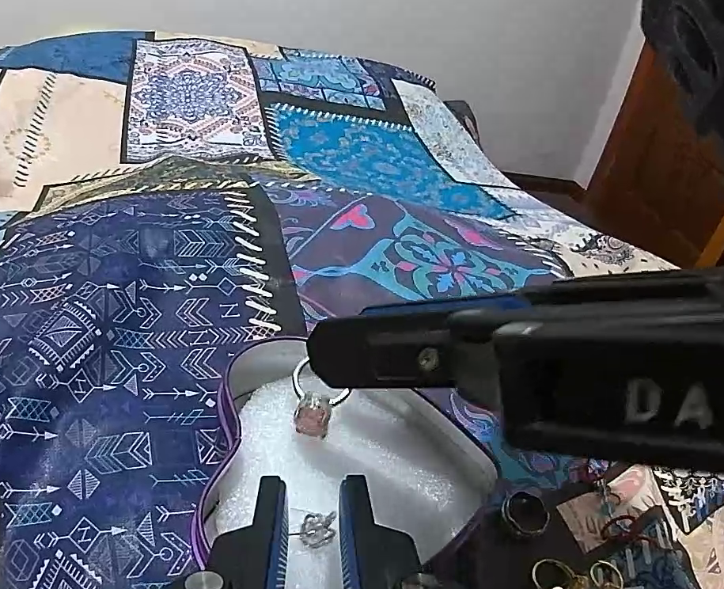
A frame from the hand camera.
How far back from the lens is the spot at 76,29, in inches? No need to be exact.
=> I'd estimate 39 in.
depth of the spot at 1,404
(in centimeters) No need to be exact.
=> That's 14 cm.
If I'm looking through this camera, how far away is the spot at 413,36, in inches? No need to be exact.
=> Looks like 57 in.
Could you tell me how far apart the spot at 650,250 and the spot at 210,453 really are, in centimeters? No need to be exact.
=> The distance is about 211 cm.
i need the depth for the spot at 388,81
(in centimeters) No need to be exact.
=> I'd estimate 74 cm.
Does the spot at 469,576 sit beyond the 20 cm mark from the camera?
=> No.
